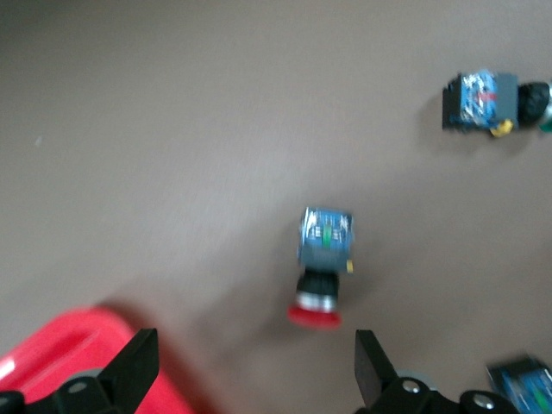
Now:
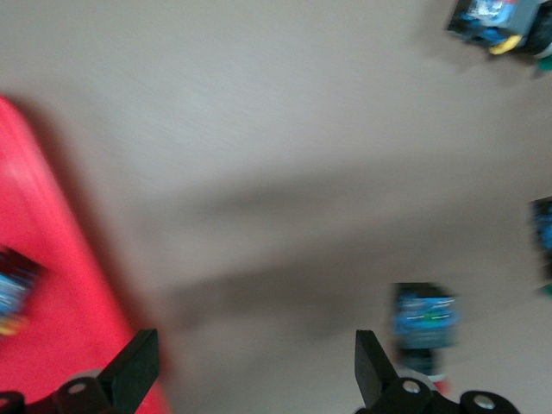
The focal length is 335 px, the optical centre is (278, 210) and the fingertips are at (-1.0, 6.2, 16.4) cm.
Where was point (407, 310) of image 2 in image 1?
[514, 393]
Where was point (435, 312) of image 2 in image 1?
[540, 393]
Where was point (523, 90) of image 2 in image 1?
[533, 152]
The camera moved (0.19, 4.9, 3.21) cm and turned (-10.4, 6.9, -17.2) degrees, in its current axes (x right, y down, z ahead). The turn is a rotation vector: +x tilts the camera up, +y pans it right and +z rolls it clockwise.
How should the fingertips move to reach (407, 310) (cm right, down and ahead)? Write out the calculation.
Same point in image 1: (514, 393)
Lens distortion: small
With the camera's turn undone = (514, 393) rotated by (10.4, -6.9, 17.2) degrees = (396, 359)
Shift in y = 359 - 310 = 49 px
Pixels from centre = 359 - 210 = 149 px
Depth = (focal length * move down - pixels from centre * move ahead) / shift = (335 * 4.9 - 149 * 3.21) / 49 = (1641.5 - 478.29) / 49 = 1163.21 / 49 = 23.7 cm
Right of the camera = (x - centre x) * depth / focal length = (407 - 278) * 23.7 / 335 = 9.1 cm
Down from the camera = (y - centre y) * depth / focal length = (310 - 210) * 23.7 / 335 = 7.1 cm
Offset = (right, down, depth) - fingertips = (9.1, 7.1, 23.7) - (-1.0, 6.2, 16.4) = (10.1, 0.9, 7.3) cm
Would the fingertips close on that exact spot? no
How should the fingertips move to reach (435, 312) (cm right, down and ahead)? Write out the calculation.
Same point in image 1: (540, 393)
Lens distortion: small
With the camera's turn undone = (540, 393) rotated by (10.4, -6.9, 17.2) degrees = (416, 363)
Shift in y = 363 - 312 = 51 px
Pixels from centre = 363 - 210 = 153 px
Depth = (focal length * move down - pixels from centre * move ahead) / shift = (335 * 4.9 - 153 * 3.21) / 51 = (1641.5 - 491.13) / 51 = 1150.37 / 51 = 22.6 cm
Right of the camera = (x - centre x) * depth / focal length = (435 - 278) * 22.6 / 335 = 10.6 cm
Down from the camera = (y - centre y) * depth / focal length = (312 - 210) * 22.6 / 335 = 6.9 cm
Offset = (right, down, depth) - fingertips = (10.6, 6.9, 22.6) - (-1.0, 6.2, 16.4) = (11.6, 0.7, 6.2) cm
Would the fingertips close on that exact spot? no
